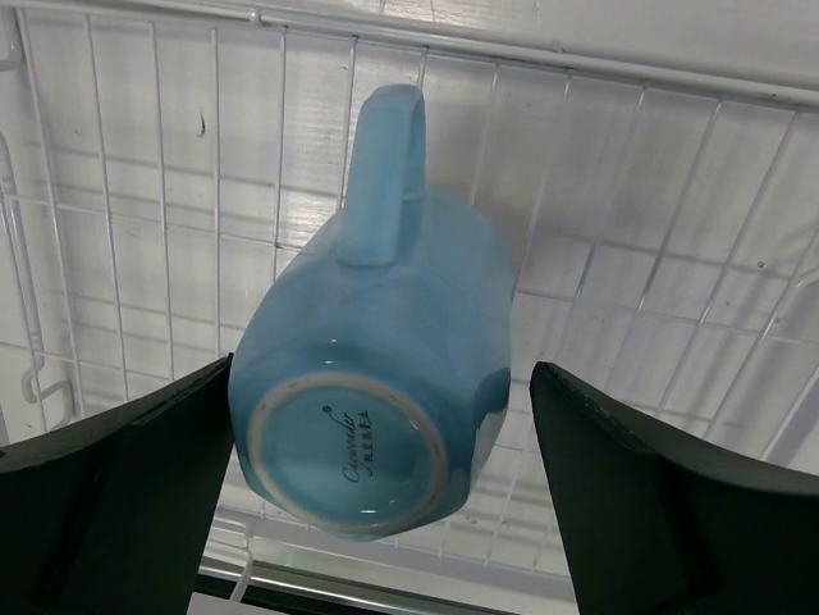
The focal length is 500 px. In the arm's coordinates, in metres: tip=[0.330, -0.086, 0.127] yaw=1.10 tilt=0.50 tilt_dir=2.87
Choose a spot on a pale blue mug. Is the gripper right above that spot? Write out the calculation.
Pale blue mug: pixel (367, 391)
Going straight down, the gripper lands at: (387, 370)
Offset right in the image ≈ 0.002 m
Offset up in the image ≈ 0.018 m, after correcting for the viewing angle (in raw pixels, the point is below the landing spot)
Image right, in the arm's axes = (cos(yaw), sin(yaw)) = (cos(1.10), sin(1.10)) = (0.454, 0.891)
Image up, in the arm's axes = (-sin(yaw), cos(yaw)) = (-0.891, 0.454)
Move = offset right × image right + offset up × image up = 0.002 × (0.454, 0.891) + 0.018 × (-0.891, 0.454) = (-0.015, 0.010) m
Goal = tip + move = (0.330, -0.086) + (-0.015, 0.010) = (0.315, -0.076) m
Length of the move = √((-0.015)² + 0.010²) = 0.018 m
Lined up (within 0.02 m)? 0.018 < 0.02, so yes
